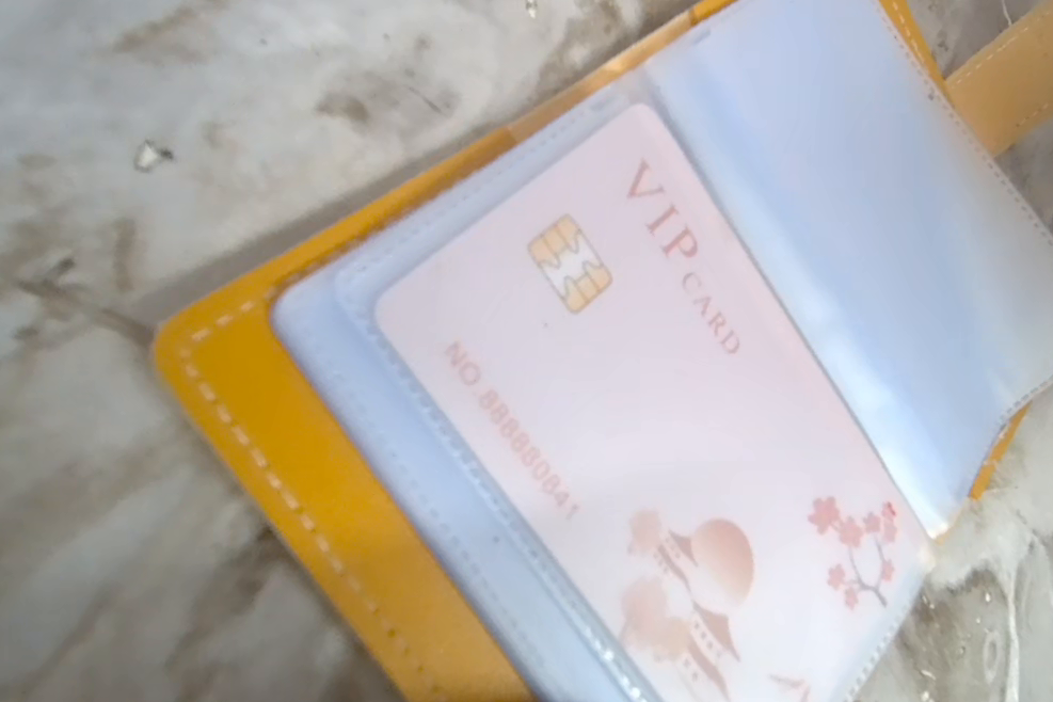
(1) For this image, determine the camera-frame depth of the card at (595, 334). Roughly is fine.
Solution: Its depth is about 10 cm.
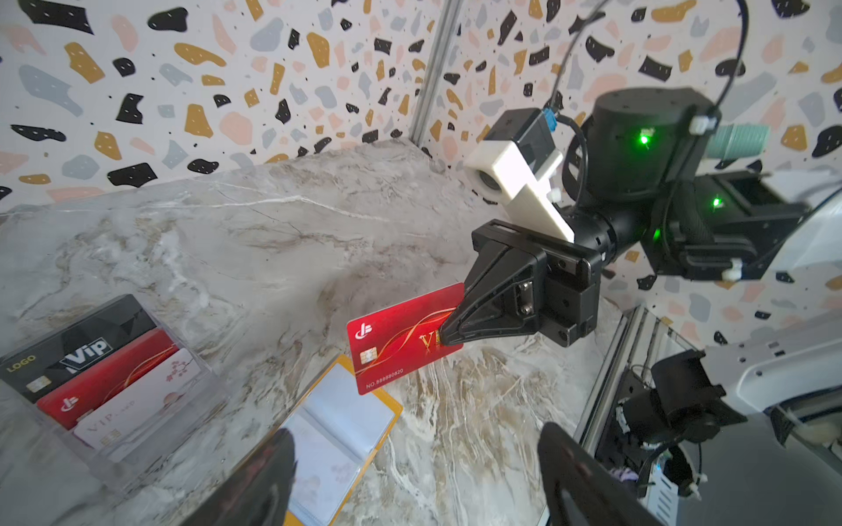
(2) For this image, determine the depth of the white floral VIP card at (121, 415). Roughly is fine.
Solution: Its depth is about 26 cm.
